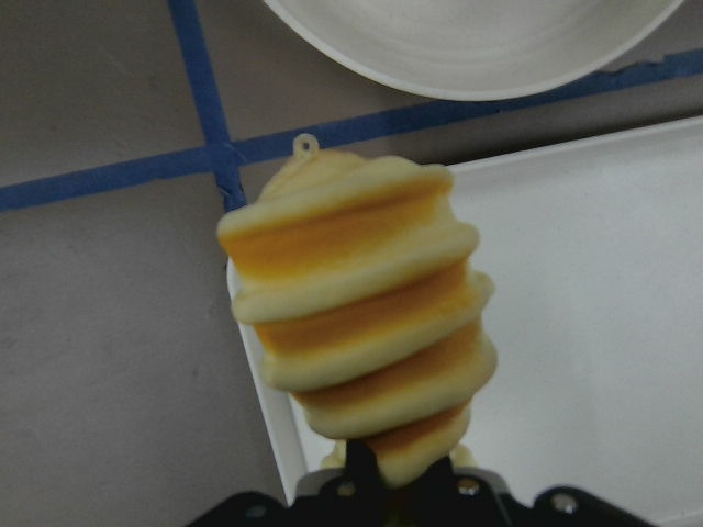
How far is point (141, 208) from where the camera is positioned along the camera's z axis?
0.688ft

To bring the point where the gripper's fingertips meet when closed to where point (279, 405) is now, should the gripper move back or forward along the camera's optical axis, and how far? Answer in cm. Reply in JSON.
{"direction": "forward", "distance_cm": 7.3}

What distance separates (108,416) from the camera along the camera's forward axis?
0.234 meters

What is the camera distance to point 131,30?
0.191m

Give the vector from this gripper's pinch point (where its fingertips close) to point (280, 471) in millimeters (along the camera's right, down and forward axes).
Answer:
(-45, 38, 74)

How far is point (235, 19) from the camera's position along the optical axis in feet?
0.633

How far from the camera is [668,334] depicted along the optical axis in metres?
0.242

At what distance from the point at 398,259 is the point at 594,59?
12.4 centimetres

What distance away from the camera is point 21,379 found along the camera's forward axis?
0.742ft

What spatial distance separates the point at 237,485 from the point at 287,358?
0.162 m

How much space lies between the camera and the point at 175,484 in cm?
24.7

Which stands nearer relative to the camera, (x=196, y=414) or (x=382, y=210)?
(x=382, y=210)

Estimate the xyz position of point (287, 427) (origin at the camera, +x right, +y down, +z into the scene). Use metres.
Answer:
(-0.031, 0.076, 0.237)

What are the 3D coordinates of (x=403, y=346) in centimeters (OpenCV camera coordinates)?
(1.1, 1.9, 11.7)

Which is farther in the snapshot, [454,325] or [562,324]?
[562,324]

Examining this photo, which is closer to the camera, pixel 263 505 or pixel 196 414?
pixel 263 505

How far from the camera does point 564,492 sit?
0.106m

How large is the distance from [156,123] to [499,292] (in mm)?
161

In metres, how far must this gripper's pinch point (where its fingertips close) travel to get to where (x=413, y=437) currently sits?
0.040

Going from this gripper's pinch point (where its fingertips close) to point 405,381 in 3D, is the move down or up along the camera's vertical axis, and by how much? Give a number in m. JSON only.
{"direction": "up", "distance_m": 0.030}

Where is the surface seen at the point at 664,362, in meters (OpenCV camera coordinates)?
(0.150, 0.048, 0.246)

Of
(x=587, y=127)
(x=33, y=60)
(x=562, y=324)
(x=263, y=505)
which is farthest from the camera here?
(x=562, y=324)

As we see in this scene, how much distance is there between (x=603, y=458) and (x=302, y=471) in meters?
0.152

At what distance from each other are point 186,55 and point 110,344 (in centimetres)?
12.6

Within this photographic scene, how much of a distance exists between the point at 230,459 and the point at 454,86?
0.638 feet

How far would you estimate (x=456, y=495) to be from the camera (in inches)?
4.34

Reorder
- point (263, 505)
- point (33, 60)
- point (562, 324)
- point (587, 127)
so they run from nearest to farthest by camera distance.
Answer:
point (263, 505), point (33, 60), point (587, 127), point (562, 324)
